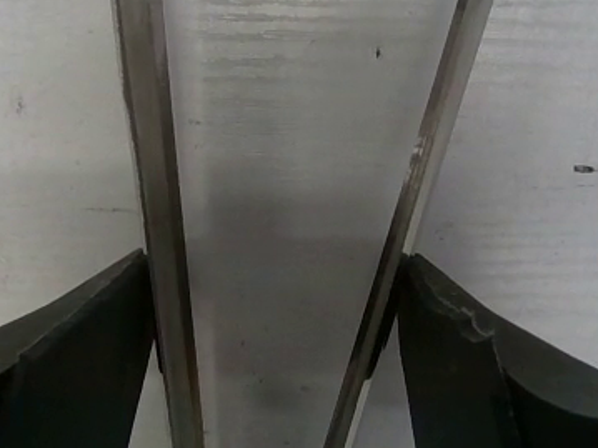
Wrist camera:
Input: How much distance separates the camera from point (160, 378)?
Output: 16 cm, roughly.
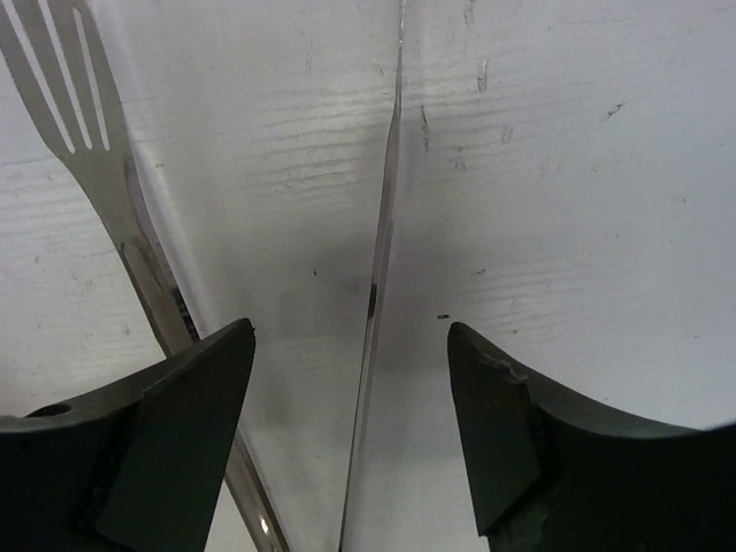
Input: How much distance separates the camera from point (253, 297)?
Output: 18 cm, roughly.
